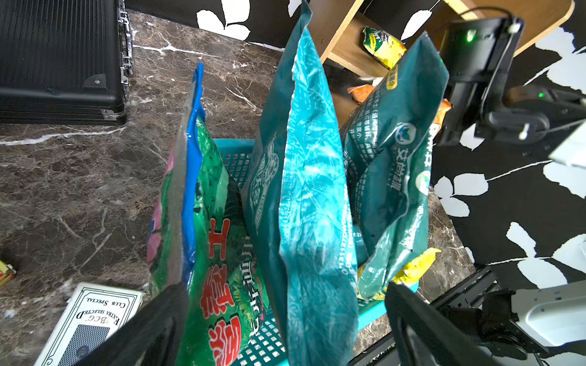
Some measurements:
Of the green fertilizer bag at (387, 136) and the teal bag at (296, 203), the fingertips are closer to the teal bag.
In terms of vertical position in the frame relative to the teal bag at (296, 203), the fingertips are further down.
